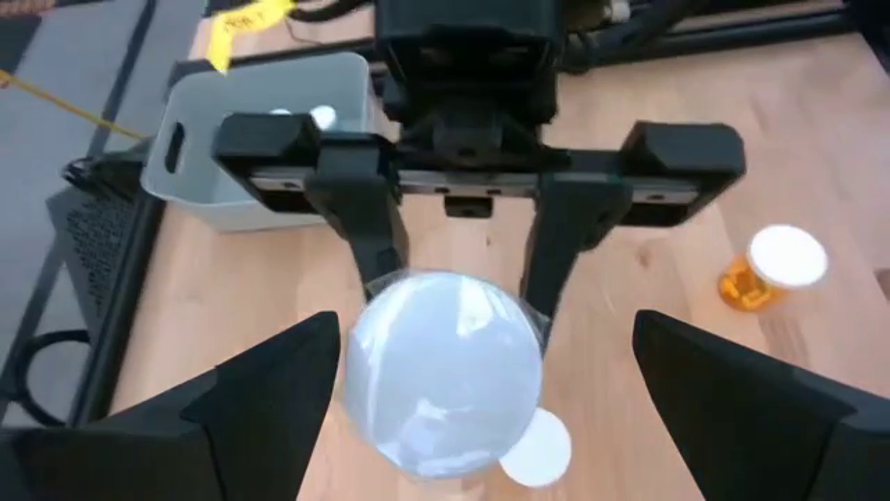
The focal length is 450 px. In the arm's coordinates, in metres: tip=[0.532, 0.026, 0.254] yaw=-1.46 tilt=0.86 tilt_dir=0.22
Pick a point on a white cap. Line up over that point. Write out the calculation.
White cap: pixel (786, 255)
Where the gripper would land: (490, 333)
Gap right in the image ≈ 0.189 m
Gap up in the image ≈ 0.106 m
Image right, in the arm's axes = (cos(yaw), sin(yaw)) = (cos(-1.46), sin(-1.46)) = (0.111, -0.994)
Image up, in the arm's axes = (-sin(yaw), cos(yaw)) = (0.994, 0.111)
Move = gap right × image right + gap up × image up = 0.189 × (0.111, -0.994) + 0.106 × (0.994, 0.111) = (0.126, -0.176) m
Goal = tip + move = (0.532, 0.026) + (0.126, -0.176) = (0.658, -0.150) m
Length of the move = √(0.126² + (-0.176)²) = 0.216 m
Lined up before the move (within 0.02 m)? 0.216 ≥ 0.02, so no
